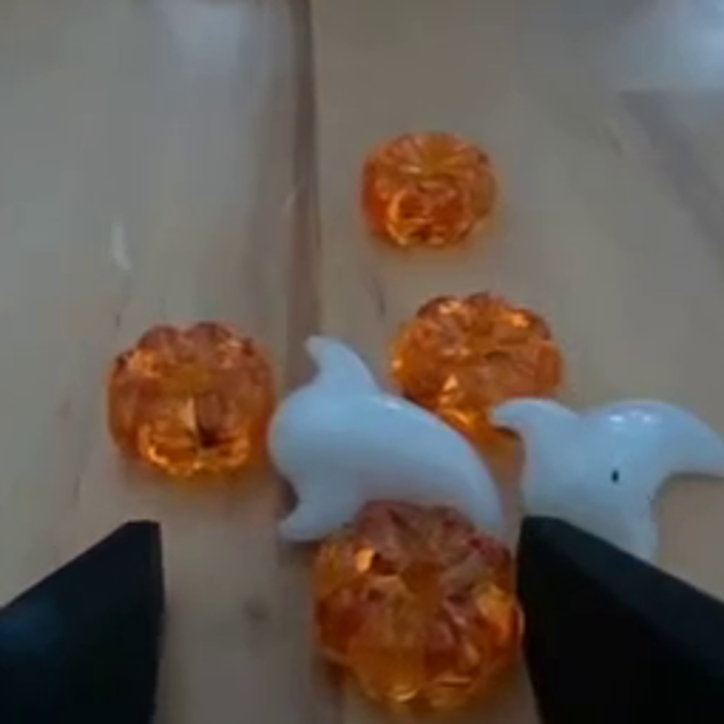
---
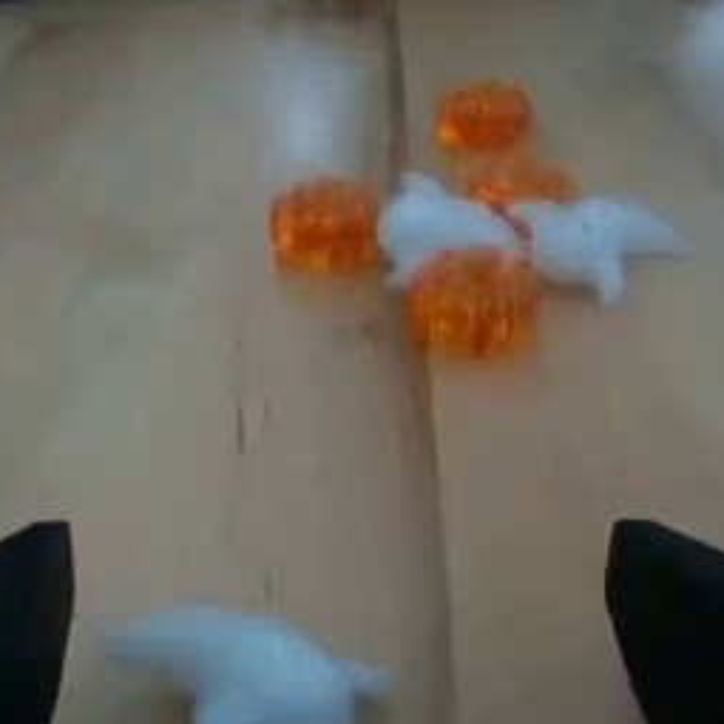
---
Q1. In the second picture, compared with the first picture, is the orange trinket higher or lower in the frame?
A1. higher

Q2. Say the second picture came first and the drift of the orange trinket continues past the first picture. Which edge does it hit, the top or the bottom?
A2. the bottom

